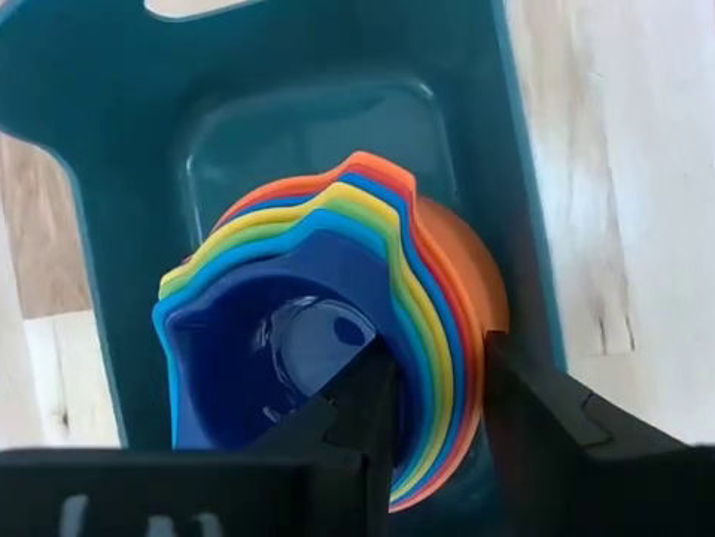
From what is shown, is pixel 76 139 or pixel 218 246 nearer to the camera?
pixel 218 246

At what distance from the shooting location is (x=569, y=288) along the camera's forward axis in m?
0.179

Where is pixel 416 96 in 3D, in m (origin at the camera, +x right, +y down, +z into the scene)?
(0.022, -0.064, 0.179)

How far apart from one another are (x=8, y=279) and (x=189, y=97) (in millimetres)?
137

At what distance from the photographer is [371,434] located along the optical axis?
67 mm

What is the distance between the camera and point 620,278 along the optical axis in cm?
17.5

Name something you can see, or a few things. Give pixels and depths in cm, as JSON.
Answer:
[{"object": "basket", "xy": [245, 90], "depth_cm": 18.5}, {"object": "nested cups", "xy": [312, 336], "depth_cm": 11.8}]

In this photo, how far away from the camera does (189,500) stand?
0.035 m

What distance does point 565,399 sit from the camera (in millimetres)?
70

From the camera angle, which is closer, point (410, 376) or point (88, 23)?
point (410, 376)

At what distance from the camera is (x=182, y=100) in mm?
180

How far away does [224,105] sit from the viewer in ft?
0.621

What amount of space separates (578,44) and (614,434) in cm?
16.5

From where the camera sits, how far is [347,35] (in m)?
0.165

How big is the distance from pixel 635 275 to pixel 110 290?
18.3 cm

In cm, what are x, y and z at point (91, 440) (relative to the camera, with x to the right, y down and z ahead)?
(-12.3, 8.0, 23.1)

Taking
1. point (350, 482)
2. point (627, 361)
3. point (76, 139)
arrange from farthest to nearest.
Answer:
point (627, 361) > point (76, 139) > point (350, 482)

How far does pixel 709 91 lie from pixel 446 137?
0.318 feet
